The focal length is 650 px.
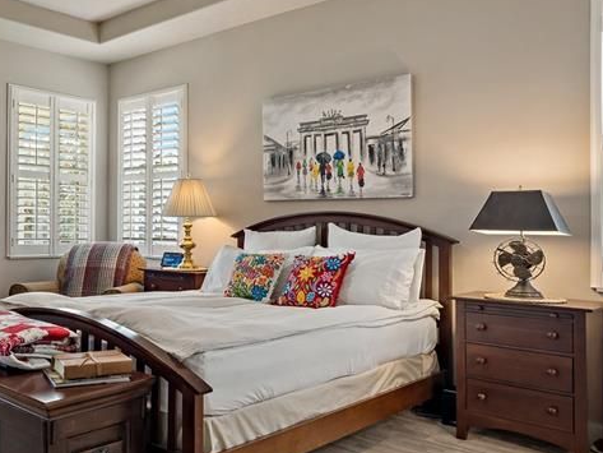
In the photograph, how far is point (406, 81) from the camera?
4655 mm

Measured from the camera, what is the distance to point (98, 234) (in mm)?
6503

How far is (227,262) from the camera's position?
4550 mm

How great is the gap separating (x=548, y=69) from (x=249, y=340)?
8.46 feet

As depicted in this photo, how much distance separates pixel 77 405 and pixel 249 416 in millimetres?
786

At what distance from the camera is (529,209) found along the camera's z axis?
3763 millimetres

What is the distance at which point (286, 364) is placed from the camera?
9.53ft

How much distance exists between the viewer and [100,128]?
6502mm

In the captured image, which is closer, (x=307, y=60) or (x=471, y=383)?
(x=471, y=383)

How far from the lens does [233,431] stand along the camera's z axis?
8.57ft

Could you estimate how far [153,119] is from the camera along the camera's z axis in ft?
20.4

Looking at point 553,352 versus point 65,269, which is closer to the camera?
point 553,352

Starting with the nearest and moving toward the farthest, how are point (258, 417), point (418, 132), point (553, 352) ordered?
point (258, 417)
point (553, 352)
point (418, 132)

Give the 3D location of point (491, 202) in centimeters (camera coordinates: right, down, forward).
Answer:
(103, -14, 391)

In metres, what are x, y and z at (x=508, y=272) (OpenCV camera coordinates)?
(1.21, 0.27, 4.29)

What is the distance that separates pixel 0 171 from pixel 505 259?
425 centimetres

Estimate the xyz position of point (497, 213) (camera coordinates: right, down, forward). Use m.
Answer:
(1.04, -0.08, 3.83)

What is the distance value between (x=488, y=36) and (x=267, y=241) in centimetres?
204

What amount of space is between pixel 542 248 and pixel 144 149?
373cm

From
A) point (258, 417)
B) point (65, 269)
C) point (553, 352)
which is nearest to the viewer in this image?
point (258, 417)

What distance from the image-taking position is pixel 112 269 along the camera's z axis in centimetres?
549

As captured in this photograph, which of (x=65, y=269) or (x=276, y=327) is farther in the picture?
(x=65, y=269)

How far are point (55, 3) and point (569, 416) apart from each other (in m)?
4.75
